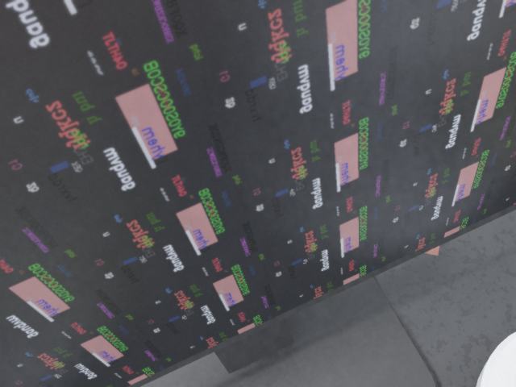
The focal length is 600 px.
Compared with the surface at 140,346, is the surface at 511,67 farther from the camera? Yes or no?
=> No.
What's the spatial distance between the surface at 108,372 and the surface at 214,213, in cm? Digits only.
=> 14.3
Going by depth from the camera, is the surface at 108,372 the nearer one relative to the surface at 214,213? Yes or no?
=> No.
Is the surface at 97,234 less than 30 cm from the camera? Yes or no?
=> Yes.
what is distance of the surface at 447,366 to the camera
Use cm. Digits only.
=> 45.0
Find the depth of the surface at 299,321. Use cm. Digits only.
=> 47.4
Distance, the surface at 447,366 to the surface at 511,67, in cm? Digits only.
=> 26.2
